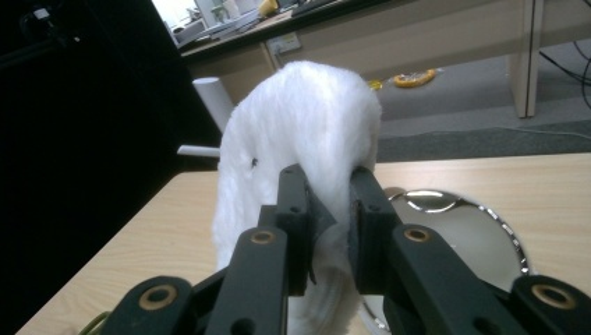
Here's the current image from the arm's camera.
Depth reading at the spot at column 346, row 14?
1.41 meters
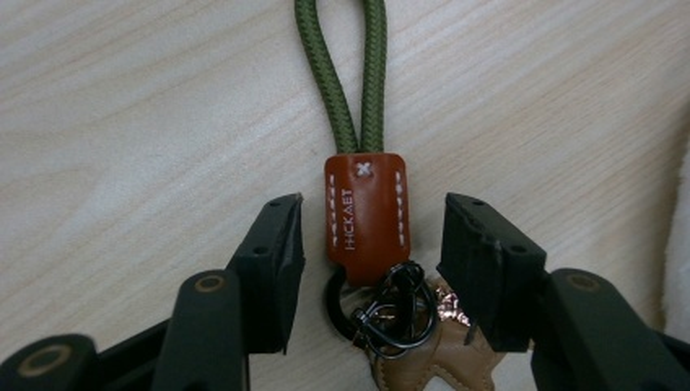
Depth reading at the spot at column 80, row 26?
0.11 meters
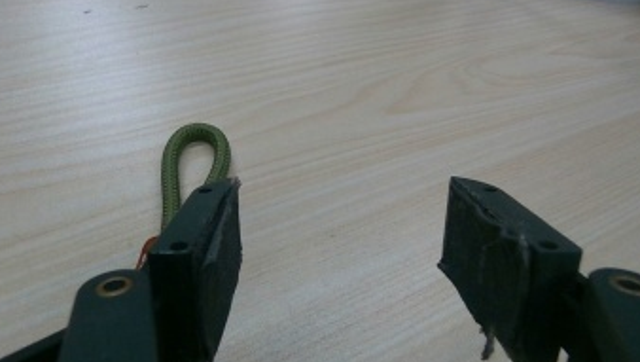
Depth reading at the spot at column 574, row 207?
0.19 meters
